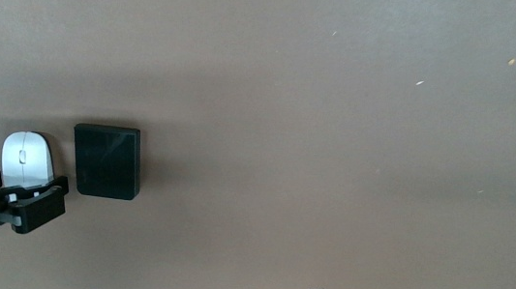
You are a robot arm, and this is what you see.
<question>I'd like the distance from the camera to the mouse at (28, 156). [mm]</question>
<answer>In camera coordinates, the mouse at (28, 156) has a depth of 417 millimeters.</answer>
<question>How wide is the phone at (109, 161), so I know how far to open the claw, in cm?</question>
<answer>To fit around the phone at (109, 161), the fingers should spread 7.4 centimeters.</answer>
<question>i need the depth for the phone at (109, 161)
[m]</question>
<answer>The camera sees the phone at (109, 161) at a depth of 0.417 meters.</answer>
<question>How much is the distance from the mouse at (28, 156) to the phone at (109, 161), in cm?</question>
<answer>As the crow flies, the mouse at (28, 156) to the phone at (109, 161) is 9.2 centimeters.</answer>
